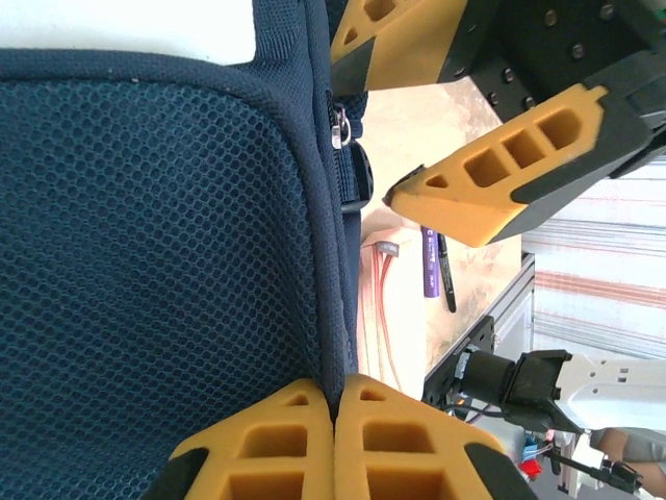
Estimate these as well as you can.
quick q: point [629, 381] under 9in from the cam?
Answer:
no
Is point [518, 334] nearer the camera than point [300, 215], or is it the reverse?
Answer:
point [300, 215]
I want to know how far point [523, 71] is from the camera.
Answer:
roughly 6.3in
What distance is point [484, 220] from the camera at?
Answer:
roughly 4.9in
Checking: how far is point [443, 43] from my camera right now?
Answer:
roughly 6.3in
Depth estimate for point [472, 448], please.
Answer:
roughly 2.4in
